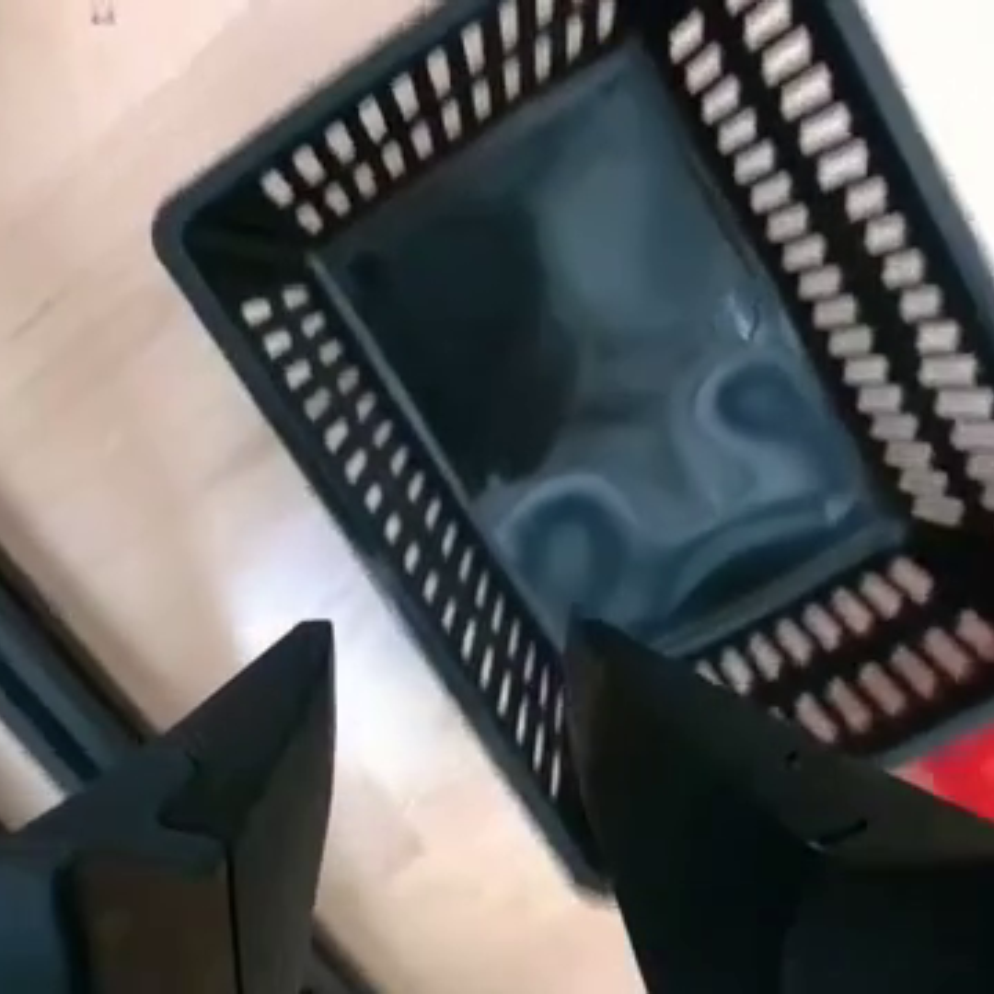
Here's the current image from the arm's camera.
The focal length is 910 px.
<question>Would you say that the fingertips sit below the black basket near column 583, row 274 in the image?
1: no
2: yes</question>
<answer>2</answer>
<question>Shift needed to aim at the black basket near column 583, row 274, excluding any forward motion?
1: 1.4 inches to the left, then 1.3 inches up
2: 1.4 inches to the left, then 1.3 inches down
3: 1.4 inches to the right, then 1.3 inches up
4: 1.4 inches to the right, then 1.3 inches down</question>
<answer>3</answer>
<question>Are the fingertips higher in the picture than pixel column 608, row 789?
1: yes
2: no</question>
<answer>1</answer>
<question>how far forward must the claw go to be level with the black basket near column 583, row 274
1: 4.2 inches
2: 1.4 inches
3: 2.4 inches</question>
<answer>1</answer>
